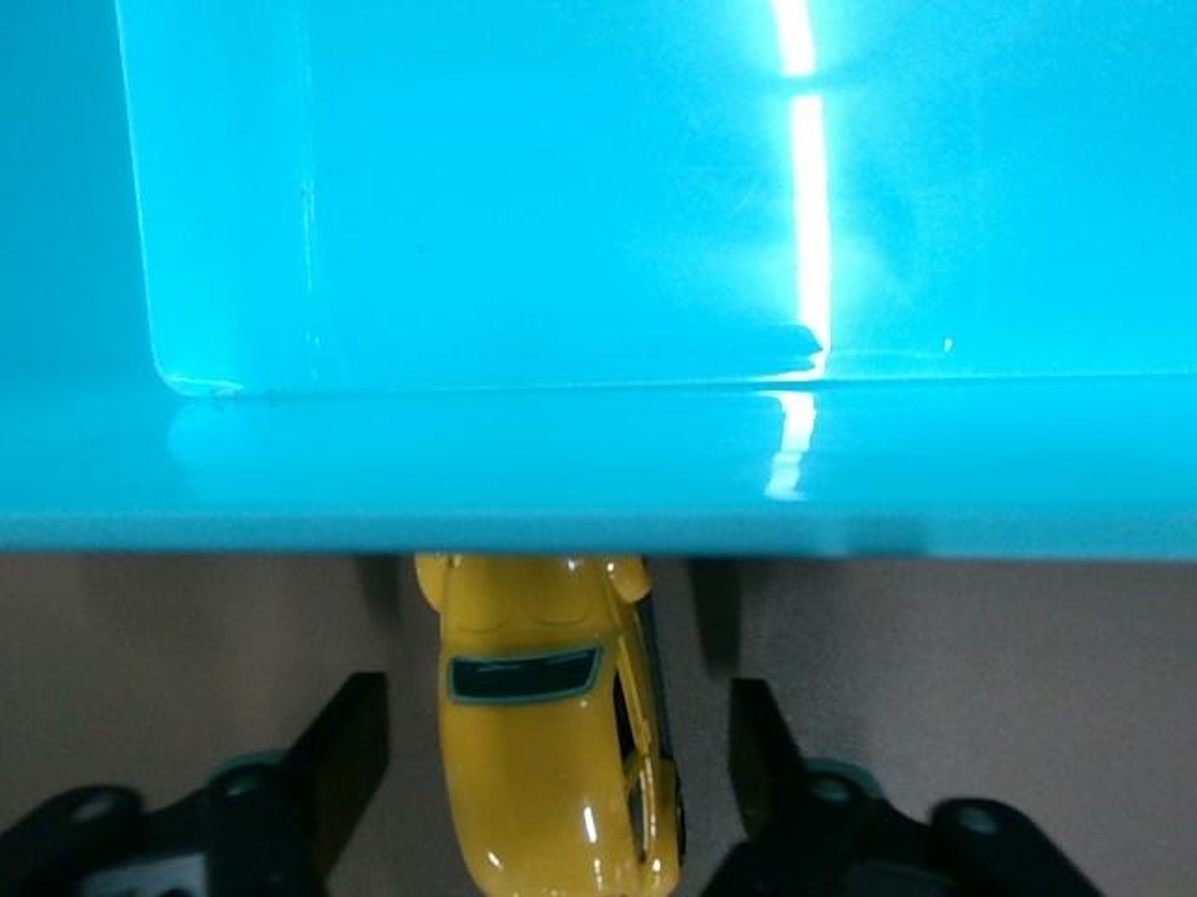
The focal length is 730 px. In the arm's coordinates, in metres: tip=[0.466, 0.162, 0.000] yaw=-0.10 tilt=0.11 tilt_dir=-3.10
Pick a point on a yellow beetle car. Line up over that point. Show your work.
Yellow beetle car: pixel (552, 739)
Spot straight below the gripper: (558, 730)
Gap right in the image ≈ 0.004 m
Gap up in the image ≈ 0.011 m
Image right, in the arm's axes = (cos(yaw), sin(yaw)) = (cos(-0.10), sin(-0.10)) = (0.995, -0.100)
Image up, in the arm's axes = (-sin(yaw), cos(yaw)) = (0.100, 0.995)
Move = gap right × image right + gap up × image up = 0.004 × (0.995, -0.100) + 0.011 × (0.100, 0.995) = (0.005, 0.011) m
Goal = tip + move = (0.466, 0.162) + (0.005, 0.011) = (0.471, 0.173) m
Distance to move = √(0.005² + 0.011²) = 0.012 m
Already lined up (within 0.02 m)? 0.012 < 0.02, so yes
